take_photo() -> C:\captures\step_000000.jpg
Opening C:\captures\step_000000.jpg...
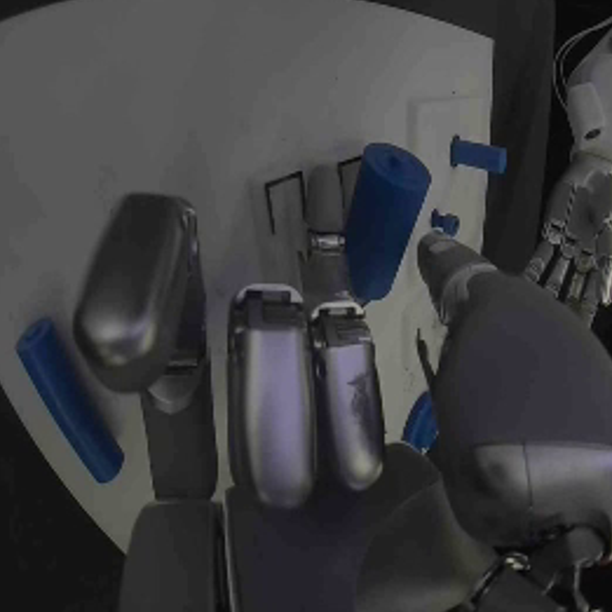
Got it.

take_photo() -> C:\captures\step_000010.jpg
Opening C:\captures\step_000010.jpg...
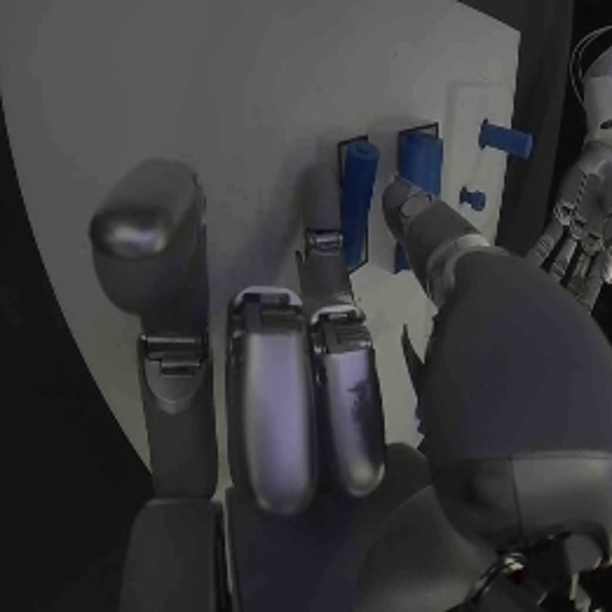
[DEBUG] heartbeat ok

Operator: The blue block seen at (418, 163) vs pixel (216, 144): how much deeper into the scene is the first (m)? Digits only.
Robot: 0.035
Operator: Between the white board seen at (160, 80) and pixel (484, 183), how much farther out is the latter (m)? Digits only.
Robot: 0.161
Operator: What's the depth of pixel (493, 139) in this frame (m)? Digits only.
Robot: 0.206
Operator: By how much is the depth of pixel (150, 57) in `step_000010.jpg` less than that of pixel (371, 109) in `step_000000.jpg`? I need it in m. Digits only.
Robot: 0.074
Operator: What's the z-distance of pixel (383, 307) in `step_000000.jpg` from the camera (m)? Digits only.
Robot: 0.219
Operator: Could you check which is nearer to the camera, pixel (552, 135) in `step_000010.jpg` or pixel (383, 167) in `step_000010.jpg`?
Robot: pixel (383, 167) in `step_000010.jpg`
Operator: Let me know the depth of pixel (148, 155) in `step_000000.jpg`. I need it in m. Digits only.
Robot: 0.104
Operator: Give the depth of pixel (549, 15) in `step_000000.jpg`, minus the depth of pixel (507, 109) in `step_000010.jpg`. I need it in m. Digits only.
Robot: 0.085
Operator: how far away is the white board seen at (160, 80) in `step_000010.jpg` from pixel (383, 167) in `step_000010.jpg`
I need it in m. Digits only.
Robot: 0.109
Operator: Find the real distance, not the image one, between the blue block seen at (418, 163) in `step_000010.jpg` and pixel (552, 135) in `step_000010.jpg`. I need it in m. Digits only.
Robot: 0.479
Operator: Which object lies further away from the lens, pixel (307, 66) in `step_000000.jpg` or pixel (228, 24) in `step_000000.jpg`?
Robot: pixel (307, 66) in `step_000000.jpg`
